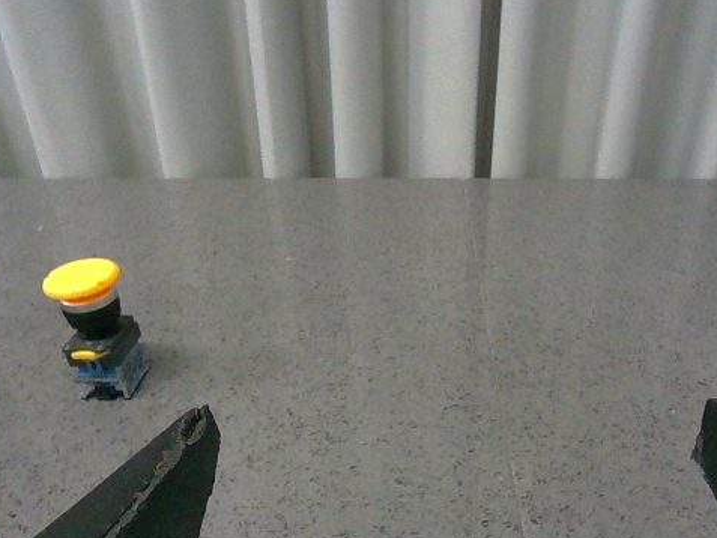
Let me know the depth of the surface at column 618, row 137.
663 mm
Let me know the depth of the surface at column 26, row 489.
297 mm
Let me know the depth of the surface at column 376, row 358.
382 mm
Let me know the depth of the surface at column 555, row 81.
659 mm
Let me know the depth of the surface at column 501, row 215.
579 mm
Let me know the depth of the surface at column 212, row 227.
568 mm
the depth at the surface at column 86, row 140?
716 mm
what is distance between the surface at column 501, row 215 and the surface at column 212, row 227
275 mm
